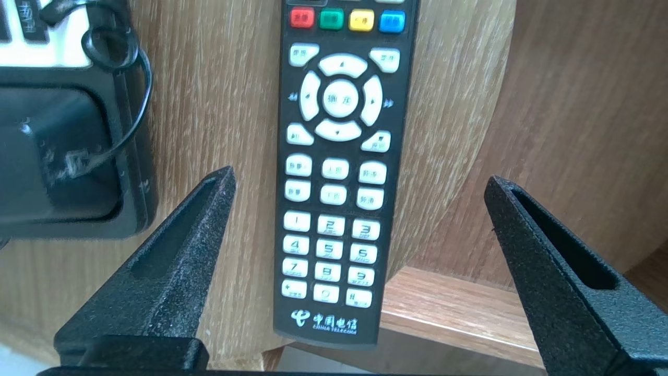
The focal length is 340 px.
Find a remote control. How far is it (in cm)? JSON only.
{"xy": [348, 38], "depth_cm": 12.2}
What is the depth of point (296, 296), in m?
0.152
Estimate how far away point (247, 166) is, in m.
0.162
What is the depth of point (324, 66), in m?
0.126
